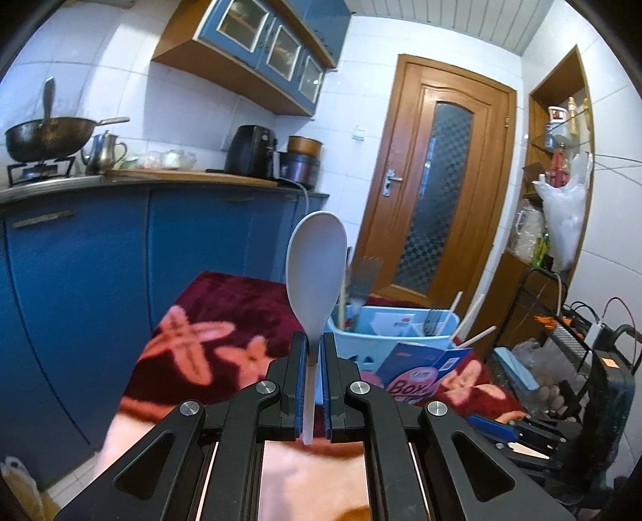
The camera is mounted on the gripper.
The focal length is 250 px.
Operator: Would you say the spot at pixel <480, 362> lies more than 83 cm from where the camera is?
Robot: No.
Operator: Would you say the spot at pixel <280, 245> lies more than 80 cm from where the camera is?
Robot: Yes.
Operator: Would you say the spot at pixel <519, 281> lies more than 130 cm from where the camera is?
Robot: No.
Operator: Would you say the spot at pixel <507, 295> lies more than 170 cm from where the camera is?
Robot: No.
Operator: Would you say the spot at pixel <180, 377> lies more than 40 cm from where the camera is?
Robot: No.
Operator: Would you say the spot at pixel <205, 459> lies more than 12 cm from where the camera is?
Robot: No.
